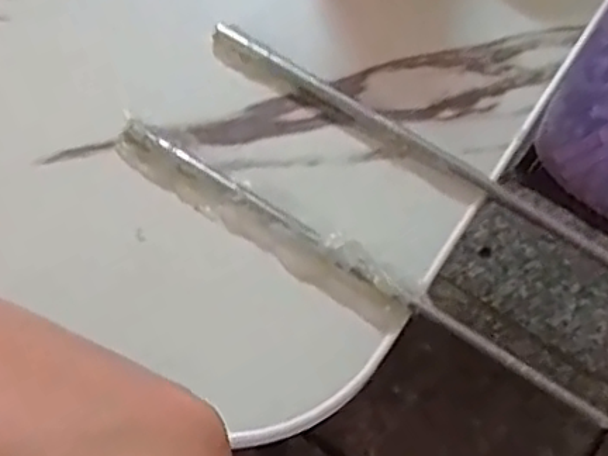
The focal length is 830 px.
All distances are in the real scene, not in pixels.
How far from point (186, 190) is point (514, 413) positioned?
2.638ft

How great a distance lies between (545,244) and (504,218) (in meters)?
0.06

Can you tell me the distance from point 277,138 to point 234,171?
0.02 meters

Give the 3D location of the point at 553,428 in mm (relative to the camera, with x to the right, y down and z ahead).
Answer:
(296, 237, 990)

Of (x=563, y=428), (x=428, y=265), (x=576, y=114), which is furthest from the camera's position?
(x=563, y=428)

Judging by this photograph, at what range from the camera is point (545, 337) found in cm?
102.7

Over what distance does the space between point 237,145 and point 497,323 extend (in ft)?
2.54

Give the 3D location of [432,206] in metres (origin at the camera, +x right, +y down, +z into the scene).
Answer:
(0.044, -0.007, 0.283)

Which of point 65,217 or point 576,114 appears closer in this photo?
point 65,217

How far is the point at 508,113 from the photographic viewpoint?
0.30 meters

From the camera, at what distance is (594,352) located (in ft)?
3.33

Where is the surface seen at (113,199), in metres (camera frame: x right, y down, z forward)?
(-0.065, -0.010, 0.283)

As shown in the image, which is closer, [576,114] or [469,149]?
[469,149]

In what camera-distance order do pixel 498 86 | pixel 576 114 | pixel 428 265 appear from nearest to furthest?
pixel 428 265 < pixel 498 86 < pixel 576 114

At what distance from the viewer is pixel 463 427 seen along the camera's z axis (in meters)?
0.99

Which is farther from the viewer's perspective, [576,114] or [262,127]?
[576,114]

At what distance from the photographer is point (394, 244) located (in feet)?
0.91

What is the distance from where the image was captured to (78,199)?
0.28 meters

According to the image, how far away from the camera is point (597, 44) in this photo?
0.71m

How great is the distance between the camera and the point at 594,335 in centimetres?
102.5

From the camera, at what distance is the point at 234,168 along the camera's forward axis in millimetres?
287

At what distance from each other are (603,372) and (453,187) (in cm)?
81.0

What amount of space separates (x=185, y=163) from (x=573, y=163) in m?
0.48
